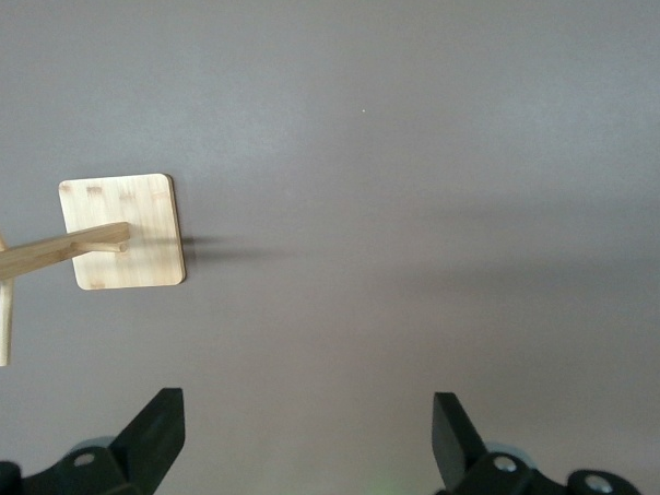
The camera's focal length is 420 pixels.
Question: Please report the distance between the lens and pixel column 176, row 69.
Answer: That's 22.6 in.

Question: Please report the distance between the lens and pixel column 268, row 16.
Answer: That's 21.9 in.

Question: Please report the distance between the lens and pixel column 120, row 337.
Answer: That's 25.7 in.

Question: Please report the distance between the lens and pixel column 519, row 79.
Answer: That's 21.9 in.

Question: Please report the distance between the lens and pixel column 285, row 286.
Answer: That's 24.6 in.

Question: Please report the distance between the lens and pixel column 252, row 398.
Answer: That's 26.0 in.

